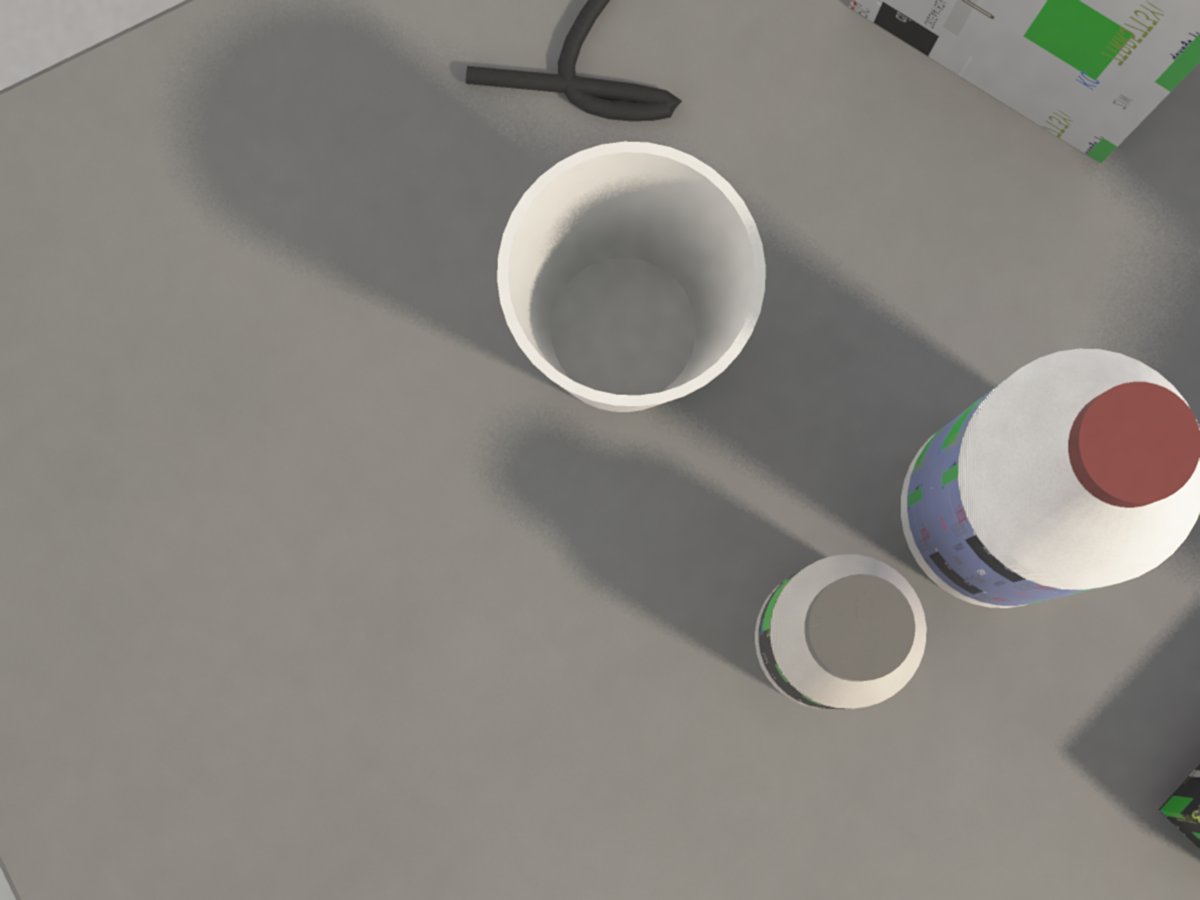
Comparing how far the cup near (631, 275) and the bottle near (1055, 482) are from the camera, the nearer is the bottle.
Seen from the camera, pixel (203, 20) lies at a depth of 787 mm.
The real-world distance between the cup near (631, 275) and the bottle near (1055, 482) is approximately 207 mm.
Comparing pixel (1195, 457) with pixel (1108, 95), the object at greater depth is pixel (1108, 95).
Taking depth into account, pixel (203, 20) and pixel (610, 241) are 156 mm apart.
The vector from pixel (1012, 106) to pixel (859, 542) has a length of 152 mm.
